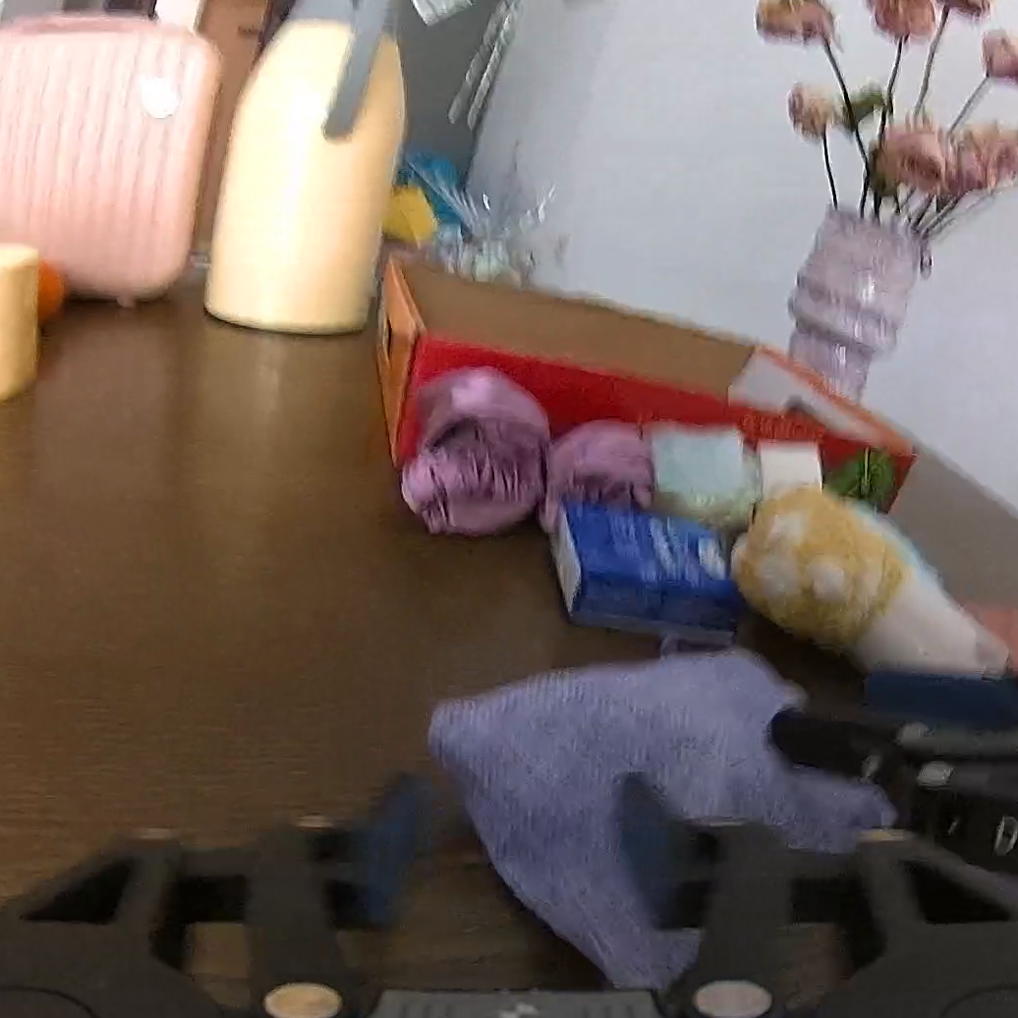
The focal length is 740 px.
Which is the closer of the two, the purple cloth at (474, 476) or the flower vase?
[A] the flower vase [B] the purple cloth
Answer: B
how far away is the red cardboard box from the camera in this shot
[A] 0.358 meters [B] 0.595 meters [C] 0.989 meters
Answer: B
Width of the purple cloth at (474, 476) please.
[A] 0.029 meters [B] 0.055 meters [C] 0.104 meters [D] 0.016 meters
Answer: B
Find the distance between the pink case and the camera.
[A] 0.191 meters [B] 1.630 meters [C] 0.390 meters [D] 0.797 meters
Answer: C
